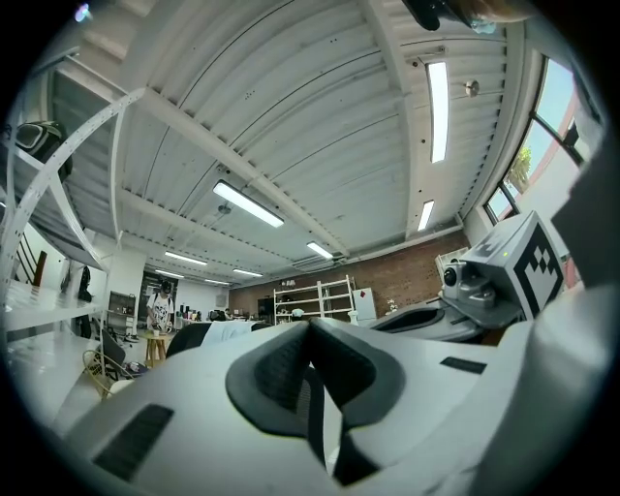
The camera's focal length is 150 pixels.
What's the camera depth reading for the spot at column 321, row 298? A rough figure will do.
The spot at column 321, row 298 lies at roughly 15 feet from the camera.
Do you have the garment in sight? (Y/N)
Y
